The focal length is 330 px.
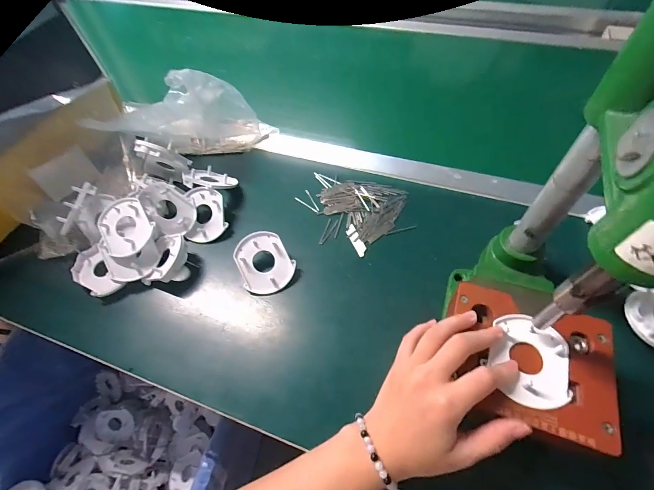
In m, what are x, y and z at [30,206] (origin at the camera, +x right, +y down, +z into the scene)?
(-0.379, -0.050, 0.423)

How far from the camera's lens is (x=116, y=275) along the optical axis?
1.272ft

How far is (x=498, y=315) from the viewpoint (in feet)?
0.93

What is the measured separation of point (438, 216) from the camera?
1.399 ft

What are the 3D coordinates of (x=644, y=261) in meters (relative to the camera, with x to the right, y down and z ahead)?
(0.144, 0.007, 0.151)

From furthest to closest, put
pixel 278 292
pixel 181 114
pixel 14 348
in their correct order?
1. pixel 14 348
2. pixel 181 114
3. pixel 278 292

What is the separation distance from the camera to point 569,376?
25.4cm

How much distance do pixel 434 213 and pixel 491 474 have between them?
1.000ft

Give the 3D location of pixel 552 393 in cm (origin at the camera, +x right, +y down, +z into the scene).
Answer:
(16.8, 11.0, 24.7)

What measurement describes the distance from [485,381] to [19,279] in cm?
53.0

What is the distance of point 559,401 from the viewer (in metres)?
0.24

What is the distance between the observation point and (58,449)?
0.64 metres

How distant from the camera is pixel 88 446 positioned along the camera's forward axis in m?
0.61

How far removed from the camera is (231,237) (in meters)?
0.43

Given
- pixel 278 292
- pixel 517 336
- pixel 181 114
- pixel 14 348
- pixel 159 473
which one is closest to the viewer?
pixel 517 336

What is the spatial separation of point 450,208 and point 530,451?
0.29 metres

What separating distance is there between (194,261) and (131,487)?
47.9cm

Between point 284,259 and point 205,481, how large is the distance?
0.30 meters

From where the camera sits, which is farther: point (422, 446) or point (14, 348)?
point (14, 348)

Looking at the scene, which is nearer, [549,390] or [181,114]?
[549,390]

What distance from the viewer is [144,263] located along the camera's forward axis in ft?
1.29

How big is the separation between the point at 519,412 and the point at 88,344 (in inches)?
18.18

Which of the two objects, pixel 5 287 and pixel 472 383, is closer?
pixel 472 383
